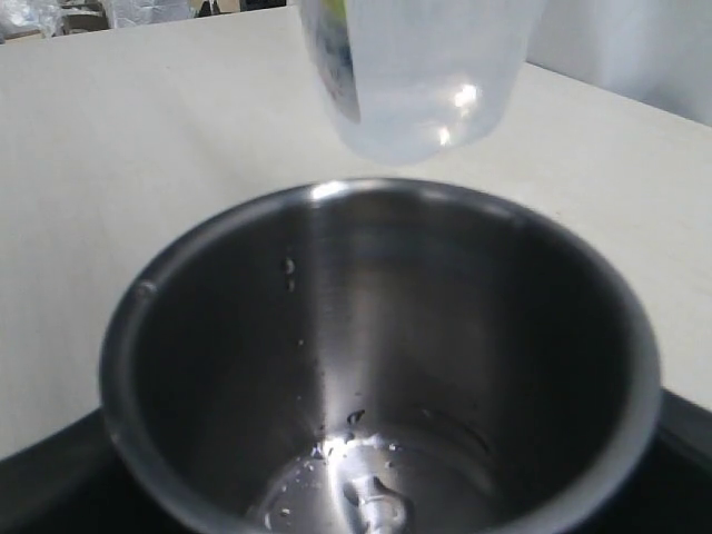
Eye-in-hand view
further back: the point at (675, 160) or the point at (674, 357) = point at (675, 160)
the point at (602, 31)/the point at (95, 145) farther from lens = point at (602, 31)
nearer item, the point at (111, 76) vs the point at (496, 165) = point at (496, 165)
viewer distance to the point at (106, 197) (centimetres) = 25.1
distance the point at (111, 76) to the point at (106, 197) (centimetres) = 16.9
